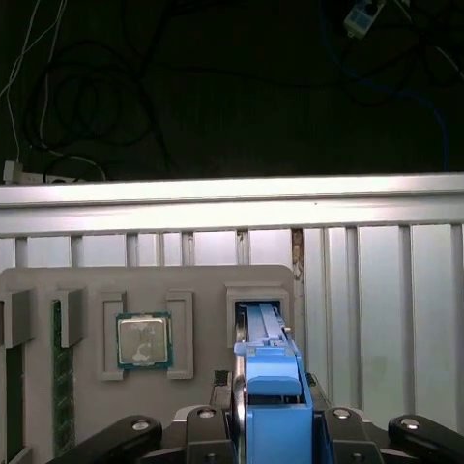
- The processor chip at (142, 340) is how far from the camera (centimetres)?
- 25.5 centimetres.
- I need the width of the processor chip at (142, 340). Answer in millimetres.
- 37 millimetres.
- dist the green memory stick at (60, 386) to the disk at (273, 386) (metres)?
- 0.189 metres.
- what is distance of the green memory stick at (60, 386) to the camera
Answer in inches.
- 9.8 inches.
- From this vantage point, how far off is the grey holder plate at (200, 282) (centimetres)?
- 27.0 centimetres.
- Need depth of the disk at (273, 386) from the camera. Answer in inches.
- 4.8 inches.
